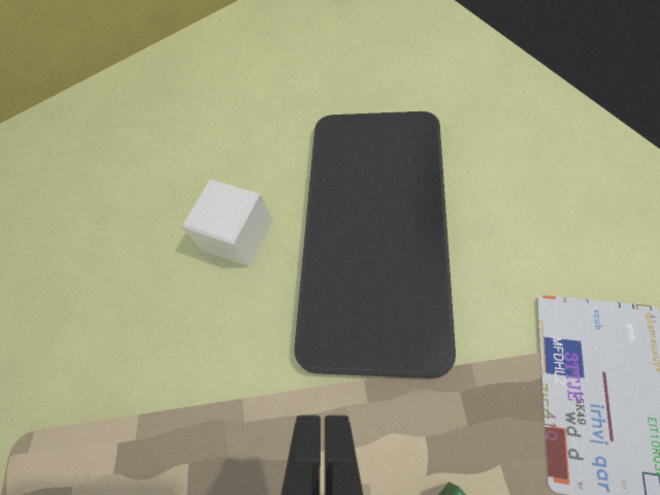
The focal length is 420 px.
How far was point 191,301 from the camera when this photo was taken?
0.768 feet

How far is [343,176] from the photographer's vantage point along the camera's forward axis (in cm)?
24.6

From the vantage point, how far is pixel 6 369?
0.23 meters

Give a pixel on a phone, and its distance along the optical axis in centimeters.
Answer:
(376,250), 22.3 centimeters

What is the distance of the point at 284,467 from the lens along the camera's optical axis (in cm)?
19.1

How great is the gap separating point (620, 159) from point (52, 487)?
1.115 feet

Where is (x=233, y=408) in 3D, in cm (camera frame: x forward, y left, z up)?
(20.5, 4.7, -7.8)

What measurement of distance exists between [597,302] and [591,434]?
6.1 centimetres

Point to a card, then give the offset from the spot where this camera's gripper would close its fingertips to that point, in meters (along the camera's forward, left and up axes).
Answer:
[600,396], offset (0.076, -0.122, -0.014)

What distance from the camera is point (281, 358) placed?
21.5 cm

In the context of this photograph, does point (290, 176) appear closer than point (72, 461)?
No

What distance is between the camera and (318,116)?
282 millimetres

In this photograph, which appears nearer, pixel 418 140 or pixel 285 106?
pixel 418 140

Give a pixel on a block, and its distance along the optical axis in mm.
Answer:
[229,222], 216 mm

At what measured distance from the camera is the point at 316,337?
207mm

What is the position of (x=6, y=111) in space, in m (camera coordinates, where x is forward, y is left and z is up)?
(0.429, 0.327, 0.137)

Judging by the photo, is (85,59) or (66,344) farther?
(85,59)

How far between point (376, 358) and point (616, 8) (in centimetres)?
189.6

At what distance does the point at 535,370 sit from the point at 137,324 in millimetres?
204

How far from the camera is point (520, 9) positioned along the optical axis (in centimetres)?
157.9
